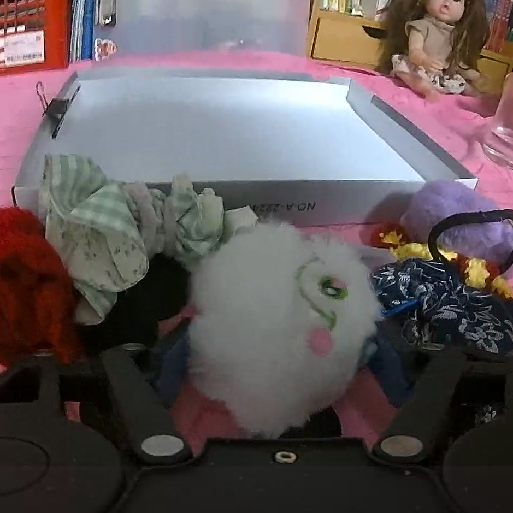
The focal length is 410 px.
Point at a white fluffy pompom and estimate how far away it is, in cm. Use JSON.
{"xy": [280, 316], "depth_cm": 13.4}
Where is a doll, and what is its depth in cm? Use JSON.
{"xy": [440, 26], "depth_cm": 57.7}
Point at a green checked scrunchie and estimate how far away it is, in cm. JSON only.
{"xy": [105, 223], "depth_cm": 13.9}
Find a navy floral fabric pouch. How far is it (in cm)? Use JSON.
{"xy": [444, 310], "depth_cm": 16.8}
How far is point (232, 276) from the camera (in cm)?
14.5
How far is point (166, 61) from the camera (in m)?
0.50
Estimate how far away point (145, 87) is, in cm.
37.1
